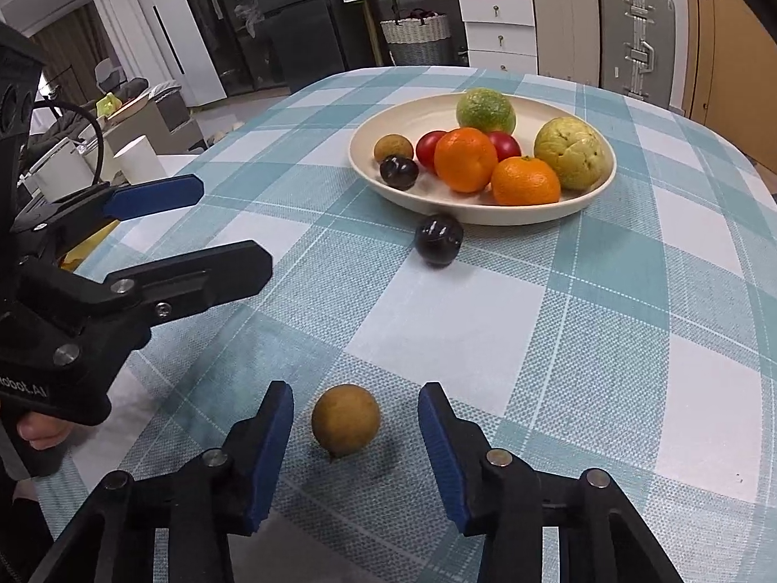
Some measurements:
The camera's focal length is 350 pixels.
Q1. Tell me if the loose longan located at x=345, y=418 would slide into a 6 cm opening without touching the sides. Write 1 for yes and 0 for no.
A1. 1

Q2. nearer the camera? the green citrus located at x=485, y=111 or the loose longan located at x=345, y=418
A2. loose longan

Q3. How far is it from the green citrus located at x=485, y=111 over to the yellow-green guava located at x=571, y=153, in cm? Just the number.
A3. 7.6

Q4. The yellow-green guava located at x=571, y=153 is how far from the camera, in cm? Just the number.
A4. 15.6

